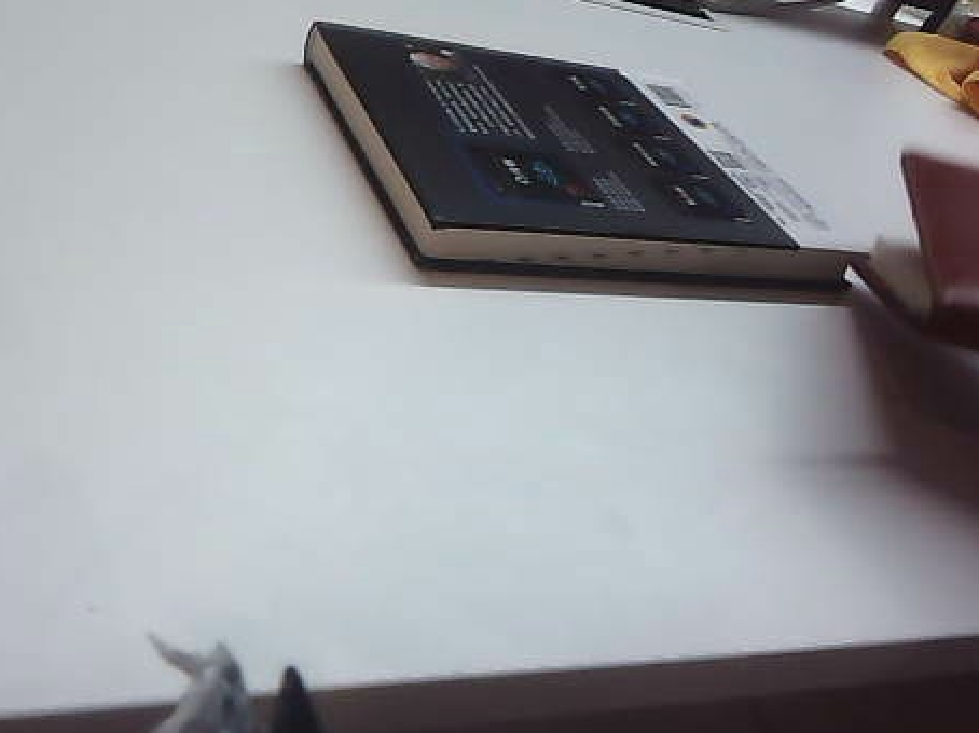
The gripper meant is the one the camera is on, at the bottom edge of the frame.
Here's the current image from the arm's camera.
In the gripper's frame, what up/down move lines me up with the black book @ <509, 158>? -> 2.7 inches down
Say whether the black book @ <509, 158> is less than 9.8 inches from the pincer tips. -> no
